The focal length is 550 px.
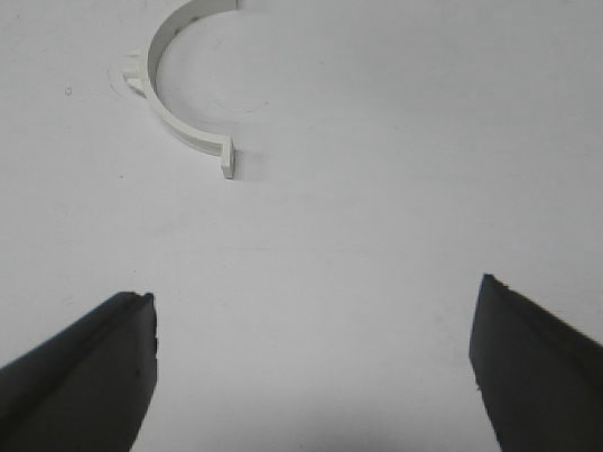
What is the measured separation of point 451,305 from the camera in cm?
32.8

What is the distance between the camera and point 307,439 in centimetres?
30.6

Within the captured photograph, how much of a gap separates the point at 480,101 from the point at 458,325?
0.15m

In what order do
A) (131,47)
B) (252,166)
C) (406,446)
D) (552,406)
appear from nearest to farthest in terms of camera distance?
(552,406) < (406,446) < (252,166) < (131,47)

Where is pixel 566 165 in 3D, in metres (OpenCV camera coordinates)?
(0.173, -0.040, 0.355)

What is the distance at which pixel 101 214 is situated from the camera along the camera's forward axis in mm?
346

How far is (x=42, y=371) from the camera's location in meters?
0.08

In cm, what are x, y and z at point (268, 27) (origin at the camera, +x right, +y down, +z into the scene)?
(-2.4, -14.2, 38.9)

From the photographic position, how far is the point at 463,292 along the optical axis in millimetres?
331

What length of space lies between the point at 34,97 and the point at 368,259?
0.25 meters

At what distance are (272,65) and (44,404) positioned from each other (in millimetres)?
333

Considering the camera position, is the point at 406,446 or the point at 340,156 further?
the point at 340,156

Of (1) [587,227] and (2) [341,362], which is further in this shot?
(1) [587,227]

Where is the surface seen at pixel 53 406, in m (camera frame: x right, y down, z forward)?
(-0.033, 0.024, 0.077)

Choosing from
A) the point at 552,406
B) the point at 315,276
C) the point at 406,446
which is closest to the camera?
the point at 552,406

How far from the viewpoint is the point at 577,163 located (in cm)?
35.5

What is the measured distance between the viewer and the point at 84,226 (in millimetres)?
344

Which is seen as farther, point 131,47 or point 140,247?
point 131,47

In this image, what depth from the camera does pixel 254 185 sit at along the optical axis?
35.2 centimetres

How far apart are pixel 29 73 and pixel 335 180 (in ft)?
0.72

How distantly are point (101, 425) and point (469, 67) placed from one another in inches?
13.94

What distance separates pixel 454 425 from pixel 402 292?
7.7 cm

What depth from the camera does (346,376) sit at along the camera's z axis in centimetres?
31.6
